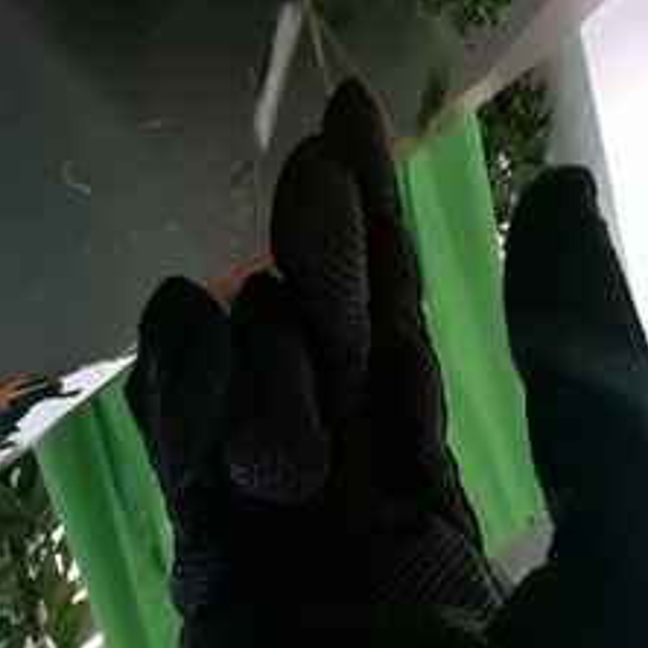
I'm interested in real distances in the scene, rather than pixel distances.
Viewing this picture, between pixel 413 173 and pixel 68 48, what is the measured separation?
1.451 metres

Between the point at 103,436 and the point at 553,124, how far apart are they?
11.350ft

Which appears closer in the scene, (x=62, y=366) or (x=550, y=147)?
(x=62, y=366)

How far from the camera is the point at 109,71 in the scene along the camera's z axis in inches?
3.29

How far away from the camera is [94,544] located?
1318mm

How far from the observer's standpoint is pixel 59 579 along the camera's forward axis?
2.342m

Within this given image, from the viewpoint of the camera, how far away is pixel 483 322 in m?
1.450

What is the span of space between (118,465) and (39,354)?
1353mm

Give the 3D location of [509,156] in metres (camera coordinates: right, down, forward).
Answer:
(1.576, -0.803, 2.766)

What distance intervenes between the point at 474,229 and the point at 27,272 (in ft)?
4.875

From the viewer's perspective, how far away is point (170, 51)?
3.53 inches

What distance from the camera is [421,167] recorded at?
1.417 m

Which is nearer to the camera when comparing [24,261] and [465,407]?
[24,261]

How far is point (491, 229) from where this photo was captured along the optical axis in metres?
1.380

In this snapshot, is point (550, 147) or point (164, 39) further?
point (550, 147)

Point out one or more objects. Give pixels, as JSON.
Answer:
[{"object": "thin pale stem", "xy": [319, 42]}]

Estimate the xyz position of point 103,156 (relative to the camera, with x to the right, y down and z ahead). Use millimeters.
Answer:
(-71, -30, 105)

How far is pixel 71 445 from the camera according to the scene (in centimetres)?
129.9
